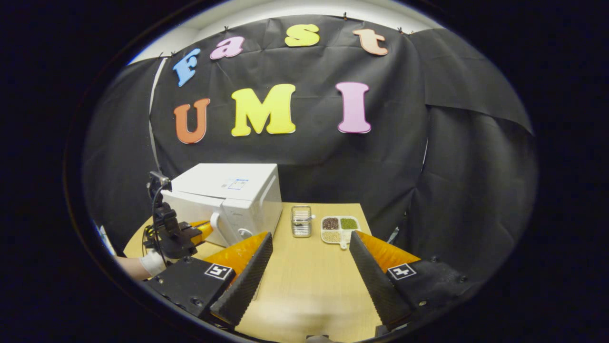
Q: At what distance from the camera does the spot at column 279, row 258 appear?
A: 42.8 cm
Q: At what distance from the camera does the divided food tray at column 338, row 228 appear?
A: 55.4 cm
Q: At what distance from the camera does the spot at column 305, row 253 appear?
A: 45.3 cm
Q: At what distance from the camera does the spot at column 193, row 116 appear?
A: 68.1 cm
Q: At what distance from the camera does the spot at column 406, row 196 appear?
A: 80.7 cm
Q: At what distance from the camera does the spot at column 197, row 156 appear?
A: 77.9 cm
